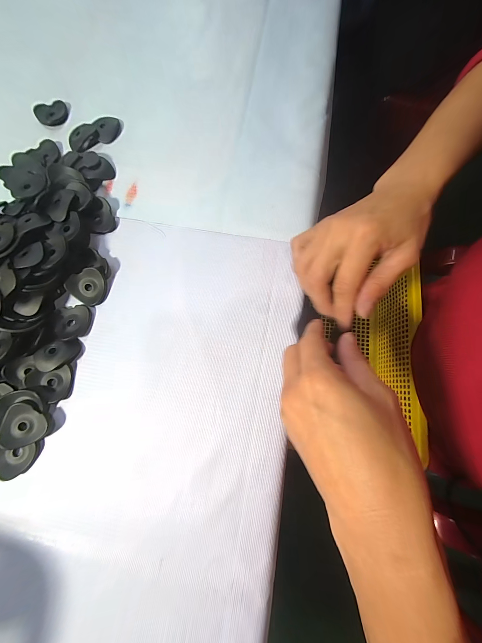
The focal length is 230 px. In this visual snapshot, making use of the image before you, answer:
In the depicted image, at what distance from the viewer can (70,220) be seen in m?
0.225

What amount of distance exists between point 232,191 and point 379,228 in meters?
0.156

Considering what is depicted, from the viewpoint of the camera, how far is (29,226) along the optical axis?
0.722ft

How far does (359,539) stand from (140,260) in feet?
0.853

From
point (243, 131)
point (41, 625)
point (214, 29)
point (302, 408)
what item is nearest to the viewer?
point (302, 408)

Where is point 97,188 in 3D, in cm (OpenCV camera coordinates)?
(-15.5, -14.3, 24.9)

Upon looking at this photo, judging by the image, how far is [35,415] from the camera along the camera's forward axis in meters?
0.196

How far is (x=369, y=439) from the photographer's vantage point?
11.4cm

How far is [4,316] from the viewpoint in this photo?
8.03 inches

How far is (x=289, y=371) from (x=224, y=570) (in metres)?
0.166

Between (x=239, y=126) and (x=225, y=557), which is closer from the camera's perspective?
(x=225, y=557)

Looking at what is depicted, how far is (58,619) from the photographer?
178mm

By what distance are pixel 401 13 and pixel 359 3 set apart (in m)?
0.092

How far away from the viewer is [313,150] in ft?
0.840

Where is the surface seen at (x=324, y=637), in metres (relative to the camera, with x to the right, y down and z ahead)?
(0.155, 0.590, 0.432)

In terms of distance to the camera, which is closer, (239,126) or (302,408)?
(302,408)

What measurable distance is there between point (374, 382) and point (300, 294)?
104 millimetres

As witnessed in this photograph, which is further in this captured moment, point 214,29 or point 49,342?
point 214,29

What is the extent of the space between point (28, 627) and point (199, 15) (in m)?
0.648

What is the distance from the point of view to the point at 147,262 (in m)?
0.234

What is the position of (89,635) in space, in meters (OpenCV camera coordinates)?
(-0.115, 0.238, 0.175)

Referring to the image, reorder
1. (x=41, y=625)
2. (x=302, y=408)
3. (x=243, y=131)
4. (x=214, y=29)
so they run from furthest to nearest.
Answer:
(x=214, y=29)
(x=243, y=131)
(x=41, y=625)
(x=302, y=408)

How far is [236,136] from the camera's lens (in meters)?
0.263
